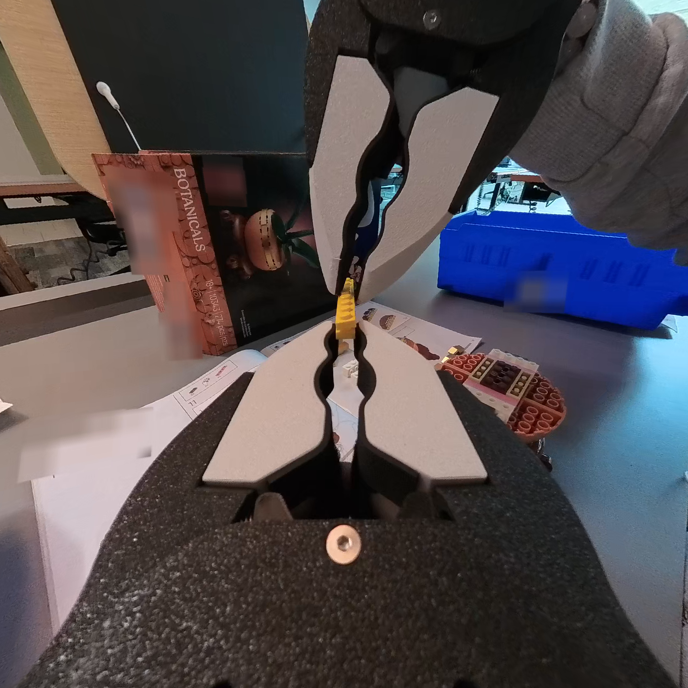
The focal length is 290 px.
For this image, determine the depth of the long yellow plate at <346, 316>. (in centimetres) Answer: 11.7
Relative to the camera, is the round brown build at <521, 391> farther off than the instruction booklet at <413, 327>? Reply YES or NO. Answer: NO.
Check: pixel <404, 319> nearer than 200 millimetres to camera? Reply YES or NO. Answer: NO.
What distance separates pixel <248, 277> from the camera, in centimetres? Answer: 31.1
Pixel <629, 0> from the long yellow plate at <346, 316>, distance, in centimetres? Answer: 20.9
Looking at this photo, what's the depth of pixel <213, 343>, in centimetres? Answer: 31.5
